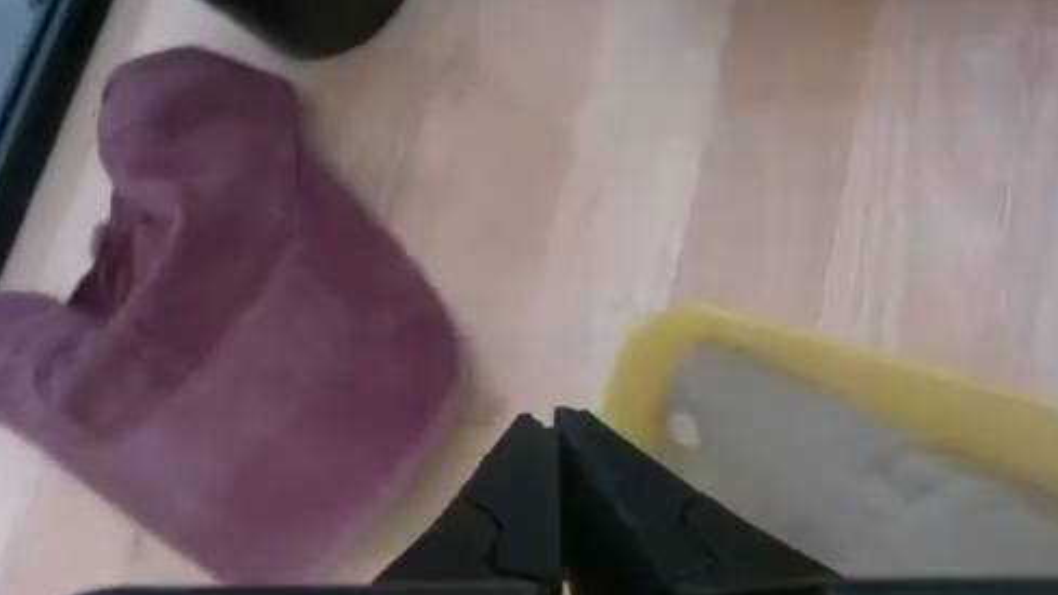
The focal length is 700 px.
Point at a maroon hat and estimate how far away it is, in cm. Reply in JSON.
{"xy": [232, 377], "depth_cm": 22.9}
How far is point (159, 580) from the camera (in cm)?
27.4
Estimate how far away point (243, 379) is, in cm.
22.9
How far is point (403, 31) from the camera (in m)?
0.30
